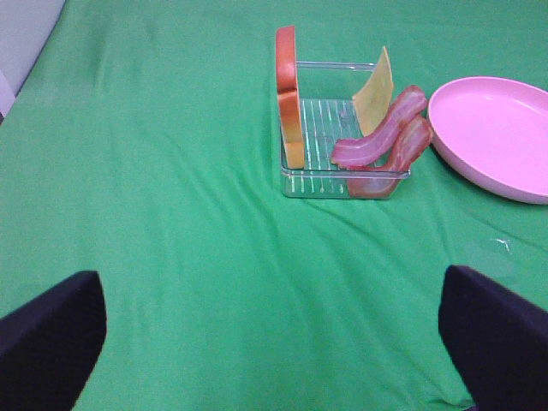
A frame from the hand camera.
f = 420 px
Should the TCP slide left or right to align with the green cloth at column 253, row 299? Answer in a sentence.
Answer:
To reach the green cloth at column 253, row 299, the hand has to go left.
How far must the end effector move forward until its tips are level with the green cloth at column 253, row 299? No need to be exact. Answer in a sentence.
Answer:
Along where the gripper points, the separation between its tips and the green cloth at column 253, row 299 is 22cm.
